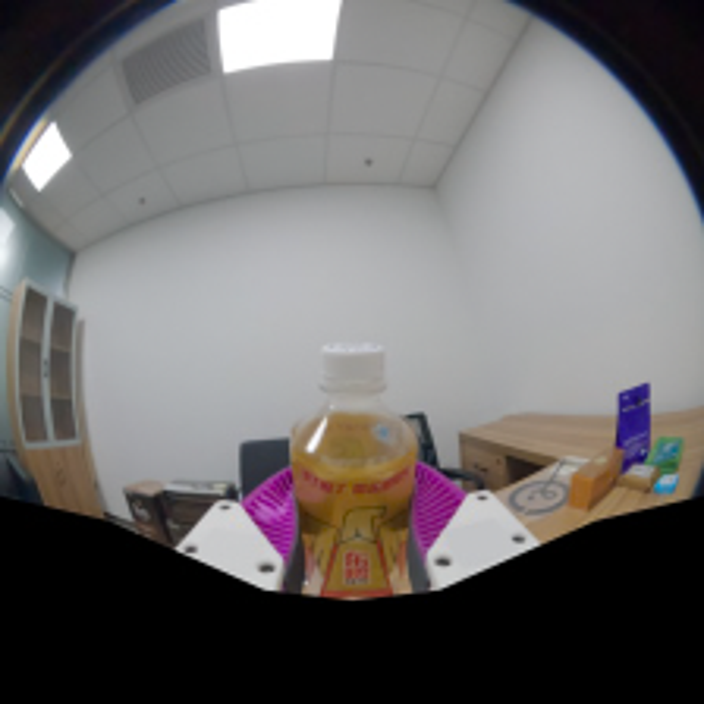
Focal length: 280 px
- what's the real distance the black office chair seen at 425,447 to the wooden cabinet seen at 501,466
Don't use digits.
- Thirty-eight centimetres.
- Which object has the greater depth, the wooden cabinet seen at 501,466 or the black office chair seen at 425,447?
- The black office chair.
